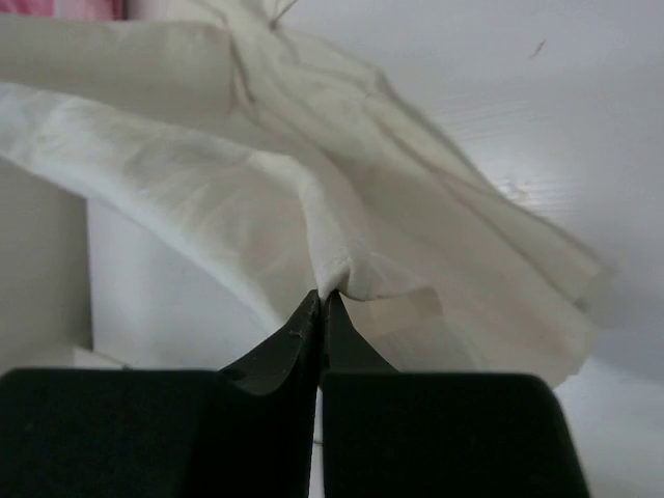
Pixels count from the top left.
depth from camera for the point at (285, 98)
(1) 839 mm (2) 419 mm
2

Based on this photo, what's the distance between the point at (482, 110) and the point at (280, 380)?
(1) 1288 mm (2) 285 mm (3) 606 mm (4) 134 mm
2

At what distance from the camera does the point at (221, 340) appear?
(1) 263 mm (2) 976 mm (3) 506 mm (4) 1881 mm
3

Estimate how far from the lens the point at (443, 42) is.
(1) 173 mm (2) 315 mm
2

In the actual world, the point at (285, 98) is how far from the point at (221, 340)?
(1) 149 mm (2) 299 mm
2

